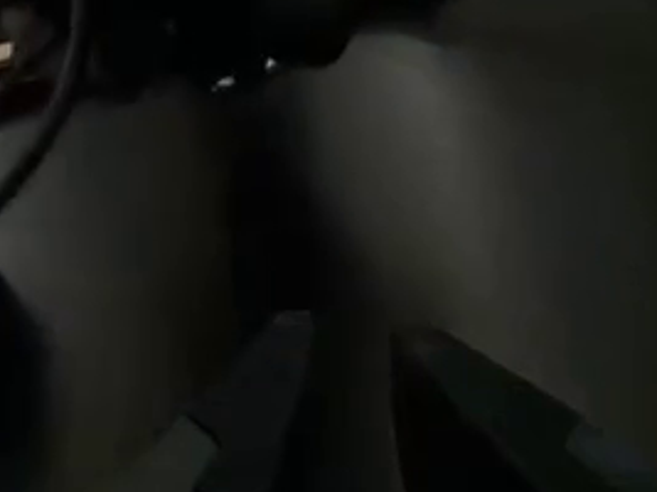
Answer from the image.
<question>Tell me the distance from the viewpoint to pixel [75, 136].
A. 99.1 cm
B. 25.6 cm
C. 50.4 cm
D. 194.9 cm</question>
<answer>C. 50.4 cm</answer>
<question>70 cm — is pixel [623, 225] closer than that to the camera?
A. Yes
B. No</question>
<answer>A. Yes</answer>
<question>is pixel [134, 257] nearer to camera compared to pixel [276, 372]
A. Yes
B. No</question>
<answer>B. No</answer>
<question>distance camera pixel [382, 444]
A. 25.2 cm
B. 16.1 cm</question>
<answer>A. 25.2 cm</answer>
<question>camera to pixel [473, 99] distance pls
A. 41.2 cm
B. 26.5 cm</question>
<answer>A. 41.2 cm</answer>
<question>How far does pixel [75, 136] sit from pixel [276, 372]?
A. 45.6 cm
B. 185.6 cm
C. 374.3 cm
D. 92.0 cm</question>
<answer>A. 45.6 cm</answer>
